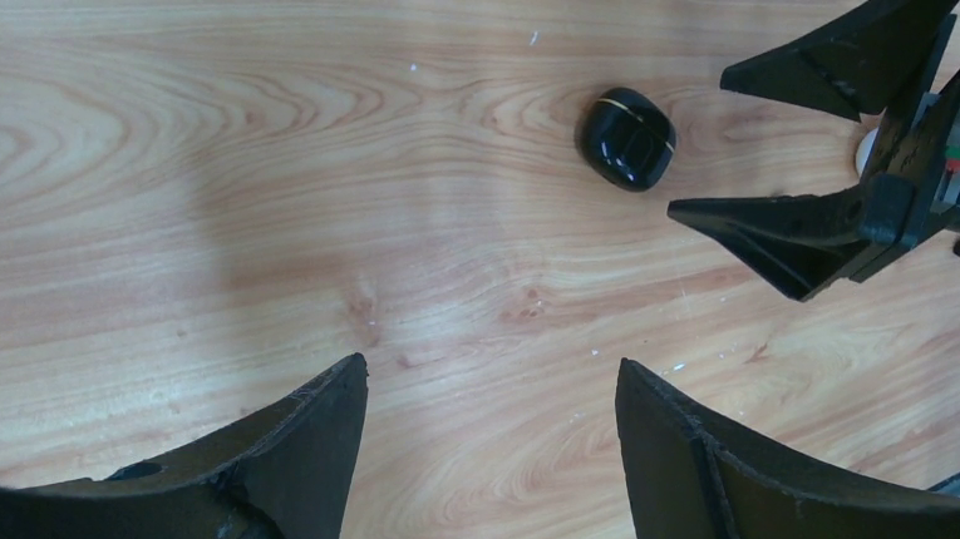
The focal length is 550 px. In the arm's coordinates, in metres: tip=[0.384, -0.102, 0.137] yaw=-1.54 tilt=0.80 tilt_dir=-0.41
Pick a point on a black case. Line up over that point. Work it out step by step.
Black case: pixel (628, 138)
Going straight down, the gripper lands at: (385, 296)
Gap right in the picture ~ 0.120 m
Gap up in the picture ~ 0.079 m
Picture right, in the arm's axes = (cos(yaw), sin(yaw)) = (cos(-1.54), sin(-1.54)) = (0.031, -1.000)
Picture up, in the arm's axes = (-sin(yaw), cos(yaw)) = (1.000, 0.031)
Move = gap right * picture right + gap up * picture up = 0.120 * (0.031, -1.000) + 0.079 * (1.000, 0.031) = (0.083, -0.118) m
Goal = tip + move = (0.384, -0.102) + (0.083, -0.118) = (0.467, -0.220) m
Distance to move = sqrt(0.083**2 + (-0.118)**2) = 0.144 m
Lined up already (within 0.02 m)? 0.144 >= 0.02, so no
